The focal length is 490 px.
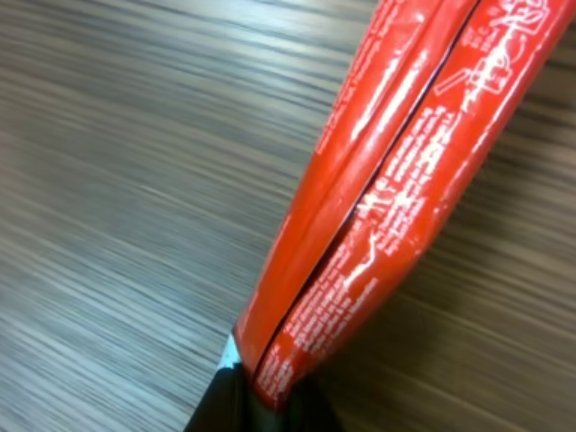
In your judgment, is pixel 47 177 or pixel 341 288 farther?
pixel 47 177

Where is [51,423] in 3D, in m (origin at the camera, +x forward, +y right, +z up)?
(0.134, -0.066, -0.058)

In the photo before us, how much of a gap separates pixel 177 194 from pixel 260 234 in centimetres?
2.2

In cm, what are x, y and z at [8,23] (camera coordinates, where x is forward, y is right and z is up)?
(12.3, -7.3, 5.0)

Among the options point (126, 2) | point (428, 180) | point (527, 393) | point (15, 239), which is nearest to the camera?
point (428, 180)

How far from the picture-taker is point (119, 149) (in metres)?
0.12

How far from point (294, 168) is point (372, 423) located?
0.179ft

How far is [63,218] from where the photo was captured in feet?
0.41

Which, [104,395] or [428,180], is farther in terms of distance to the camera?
[104,395]

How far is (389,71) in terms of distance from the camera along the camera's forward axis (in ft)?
0.23

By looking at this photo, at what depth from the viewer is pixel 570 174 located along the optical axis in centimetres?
8.3

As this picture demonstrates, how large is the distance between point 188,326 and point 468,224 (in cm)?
6.6

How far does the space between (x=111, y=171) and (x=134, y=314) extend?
0.116 feet

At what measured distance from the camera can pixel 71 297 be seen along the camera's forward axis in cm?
12.6

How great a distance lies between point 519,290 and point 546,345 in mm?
11

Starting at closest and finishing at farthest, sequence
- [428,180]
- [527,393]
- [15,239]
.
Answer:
[428,180] < [527,393] < [15,239]

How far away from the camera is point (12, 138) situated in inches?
5.00

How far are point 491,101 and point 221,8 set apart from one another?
0.204 feet

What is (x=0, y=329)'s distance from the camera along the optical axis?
5.38 inches

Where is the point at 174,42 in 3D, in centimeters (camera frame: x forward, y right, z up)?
(10.7, -2.5, 3.8)

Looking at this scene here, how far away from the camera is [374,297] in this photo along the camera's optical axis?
74mm

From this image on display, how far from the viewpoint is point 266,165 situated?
10.2cm

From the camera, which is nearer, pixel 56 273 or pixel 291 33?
pixel 291 33
